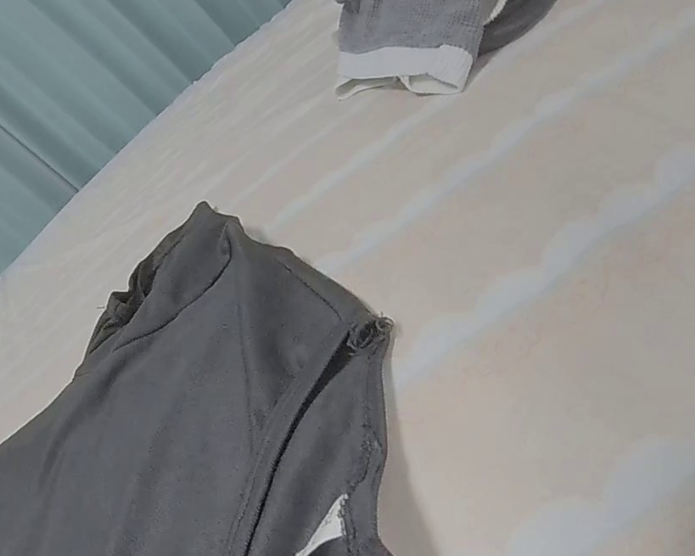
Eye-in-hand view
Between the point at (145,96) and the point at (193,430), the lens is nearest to the point at (193,430).
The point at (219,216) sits 0.295 m from the camera.
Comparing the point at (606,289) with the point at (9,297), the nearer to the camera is the point at (606,289).
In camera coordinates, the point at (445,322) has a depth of 0.167 m.
